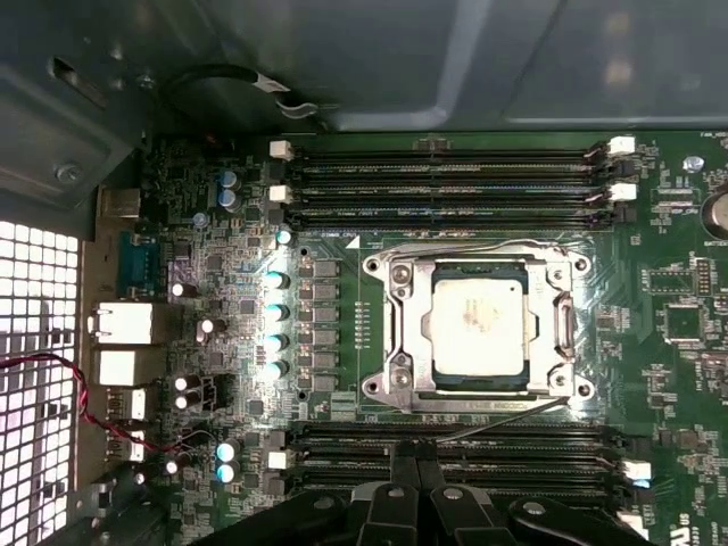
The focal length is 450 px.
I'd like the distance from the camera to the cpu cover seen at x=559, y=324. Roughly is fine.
about 20 cm
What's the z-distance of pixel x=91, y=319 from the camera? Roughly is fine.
about 18 cm
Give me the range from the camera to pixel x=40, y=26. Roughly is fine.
about 12 cm
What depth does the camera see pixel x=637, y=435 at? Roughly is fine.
about 18 cm
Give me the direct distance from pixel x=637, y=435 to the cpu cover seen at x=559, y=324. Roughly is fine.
about 5 cm
